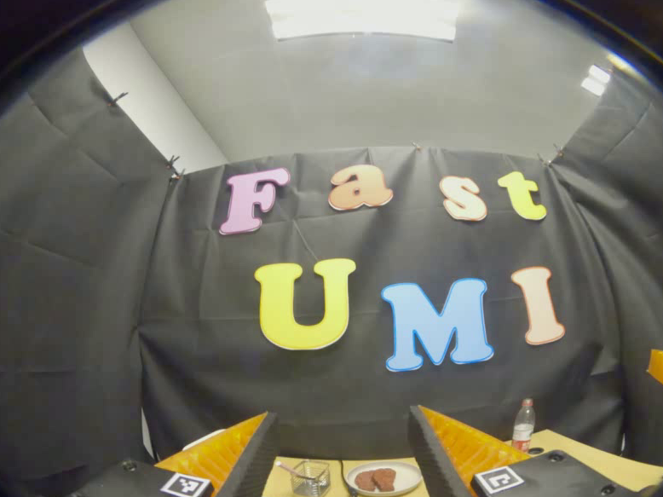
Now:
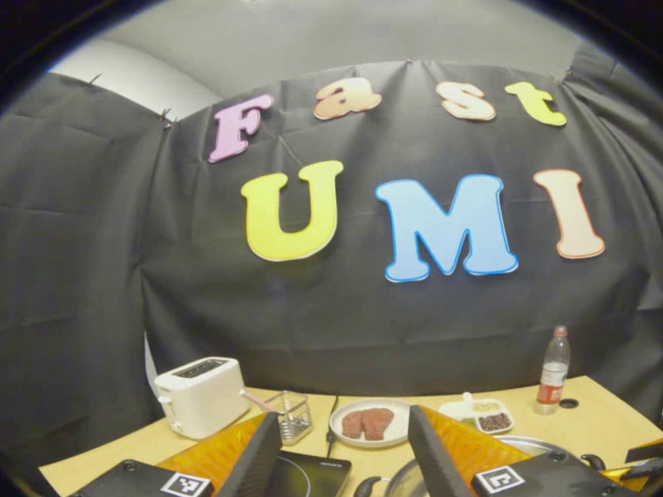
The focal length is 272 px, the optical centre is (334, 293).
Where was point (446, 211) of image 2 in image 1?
[439, 312]
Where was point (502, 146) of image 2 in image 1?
[489, 244]
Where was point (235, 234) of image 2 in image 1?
[247, 316]
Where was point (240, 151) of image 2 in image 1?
[253, 229]
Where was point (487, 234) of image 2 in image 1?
[471, 331]
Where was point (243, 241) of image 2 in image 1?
[255, 325]
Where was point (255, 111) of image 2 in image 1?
[270, 185]
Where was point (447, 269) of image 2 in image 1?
[437, 361]
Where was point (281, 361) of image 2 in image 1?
[288, 433]
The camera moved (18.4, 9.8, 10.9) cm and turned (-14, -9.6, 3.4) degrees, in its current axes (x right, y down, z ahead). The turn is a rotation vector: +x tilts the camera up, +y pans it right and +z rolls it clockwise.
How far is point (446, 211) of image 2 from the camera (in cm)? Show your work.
Match in image 1: (439, 312)
Lens distortion: too large to triangulate
Estimated depth ≈ 71.4 cm
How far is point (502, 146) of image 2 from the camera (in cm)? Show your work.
Match in image 1: (489, 244)
Lens distortion: too large to triangulate
Estimated depth ≈ 64.1 cm
